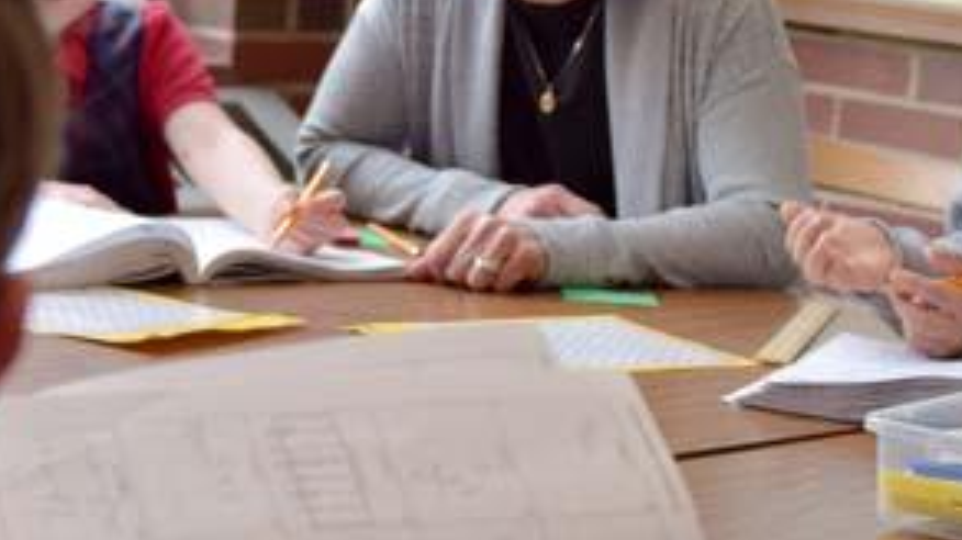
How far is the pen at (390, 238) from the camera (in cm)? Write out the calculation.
Edges: (360, 229), (420, 252)
Real span across the line of sight ≈ 6.3 cm
Span in pixels = √((420 - 360)² + (252 - 229)²) = 64 px
Focal length ≈ 2430 px
Distance = focal length × real span / span in pixels = 2430 × 6.3 / 64 = 239.2 cm
